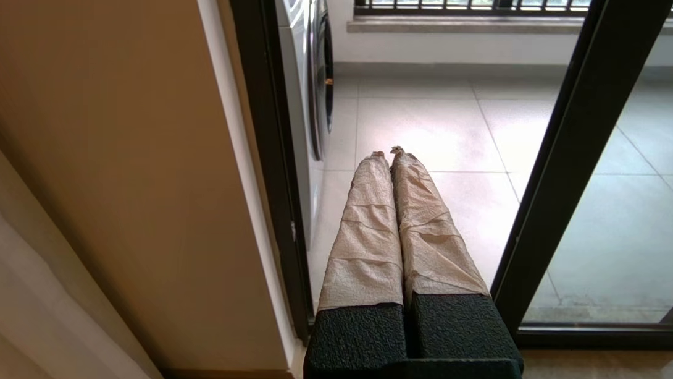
Which one is less deep in the scene, point (528, 52) or point (126, 154)?
point (126, 154)

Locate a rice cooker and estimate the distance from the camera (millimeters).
no rice cooker visible

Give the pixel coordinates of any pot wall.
no pot wall in this image

What's the camera's distance to point (643, 51), in millimeters? Just the number.
477

How far is the stile at pixel (575, 145) from me, looking through this camera, in millimeters? Just the number.
580

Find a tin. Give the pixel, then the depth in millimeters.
tin not found

